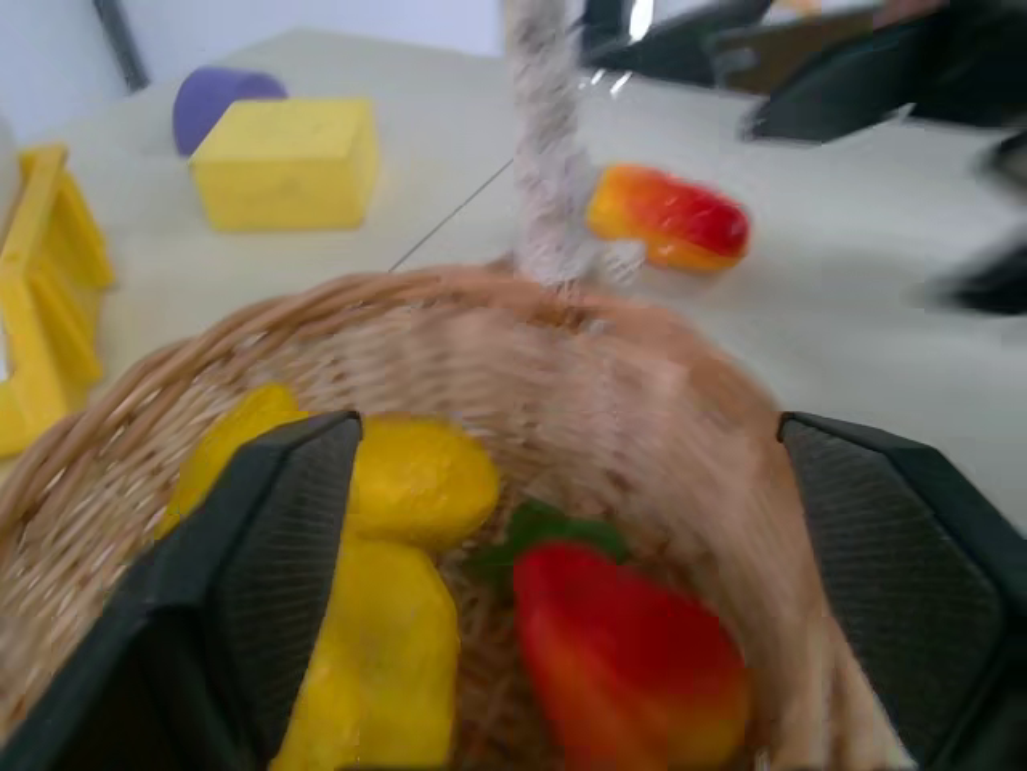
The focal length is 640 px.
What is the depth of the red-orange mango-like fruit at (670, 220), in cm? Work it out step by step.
True size ≈ 5.0 cm
Edges: (655, 263), (685, 180)
Size in pixels = √((685 - 655)² + (263 - 180)²) = 88 px
Depth = focal length · true size / size in pixels = 640 · 5.0 / 88 = 36.4 cm
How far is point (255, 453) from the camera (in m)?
0.078
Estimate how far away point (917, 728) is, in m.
0.069
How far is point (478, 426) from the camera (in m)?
0.239
